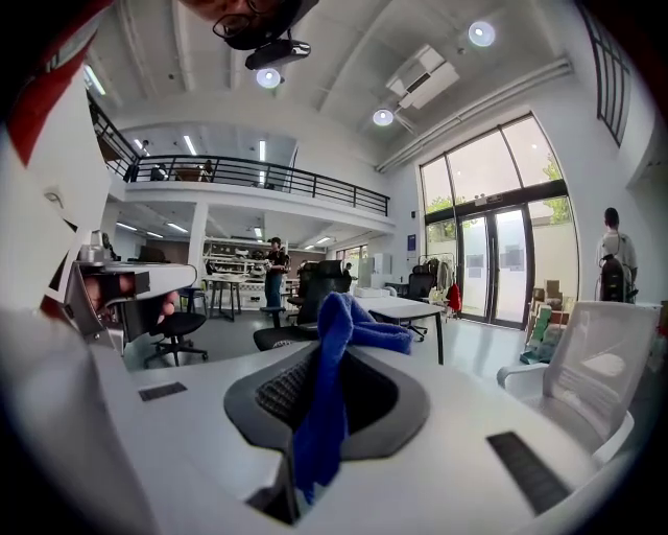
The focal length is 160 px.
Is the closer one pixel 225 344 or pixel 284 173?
pixel 225 344

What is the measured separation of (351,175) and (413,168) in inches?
76.70

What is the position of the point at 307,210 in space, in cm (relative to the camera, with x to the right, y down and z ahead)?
(-66.7, -132.2, 370.6)

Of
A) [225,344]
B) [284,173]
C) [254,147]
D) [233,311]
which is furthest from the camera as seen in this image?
[254,147]

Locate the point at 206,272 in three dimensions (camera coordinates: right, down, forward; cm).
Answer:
(-313.8, 18.7, 321.8)

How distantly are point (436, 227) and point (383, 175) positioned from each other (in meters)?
2.699

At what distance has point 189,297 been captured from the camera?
133.3 cm

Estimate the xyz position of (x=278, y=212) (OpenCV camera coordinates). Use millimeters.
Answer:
(-1350, -1241, 3543)

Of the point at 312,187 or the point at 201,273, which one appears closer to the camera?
the point at 201,273

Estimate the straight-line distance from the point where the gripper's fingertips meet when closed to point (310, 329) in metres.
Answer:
0.830

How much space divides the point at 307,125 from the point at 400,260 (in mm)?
5002

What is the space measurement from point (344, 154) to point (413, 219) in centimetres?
295.8

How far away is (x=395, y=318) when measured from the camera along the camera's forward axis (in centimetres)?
92.3

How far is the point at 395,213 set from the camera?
4.747 meters

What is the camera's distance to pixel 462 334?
7.006ft

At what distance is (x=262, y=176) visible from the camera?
3546mm

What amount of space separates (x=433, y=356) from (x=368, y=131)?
611.1cm

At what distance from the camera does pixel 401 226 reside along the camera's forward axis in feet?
14.891

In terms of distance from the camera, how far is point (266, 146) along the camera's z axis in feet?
15.397

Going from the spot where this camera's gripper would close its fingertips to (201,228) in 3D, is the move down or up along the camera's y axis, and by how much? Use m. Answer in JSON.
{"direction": "up", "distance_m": 0.850}

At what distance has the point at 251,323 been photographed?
245.1 cm

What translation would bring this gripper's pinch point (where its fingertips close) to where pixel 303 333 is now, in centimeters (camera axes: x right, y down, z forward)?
(-25.5, 52.5, 112.9)

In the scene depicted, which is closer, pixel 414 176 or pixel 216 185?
pixel 216 185

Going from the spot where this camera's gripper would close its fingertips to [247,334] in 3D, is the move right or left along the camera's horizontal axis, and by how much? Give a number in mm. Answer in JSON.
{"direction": "left", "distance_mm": 1247}

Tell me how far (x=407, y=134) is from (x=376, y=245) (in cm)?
384.4

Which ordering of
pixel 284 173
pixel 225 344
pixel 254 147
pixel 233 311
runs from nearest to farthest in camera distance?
pixel 225 344 → pixel 233 311 → pixel 284 173 → pixel 254 147

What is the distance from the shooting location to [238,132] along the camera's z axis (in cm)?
386.9
